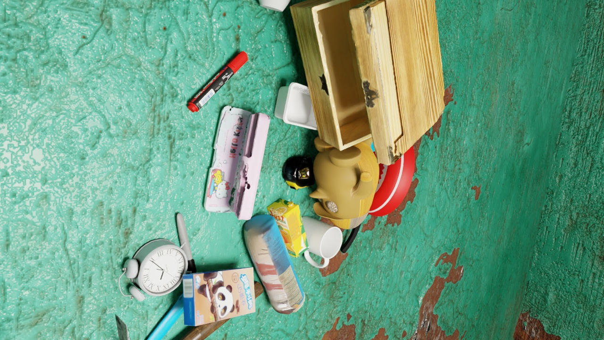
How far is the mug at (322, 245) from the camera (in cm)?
98.9
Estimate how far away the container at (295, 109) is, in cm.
89.8
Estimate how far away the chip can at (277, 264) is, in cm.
91.9
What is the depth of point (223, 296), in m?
0.782
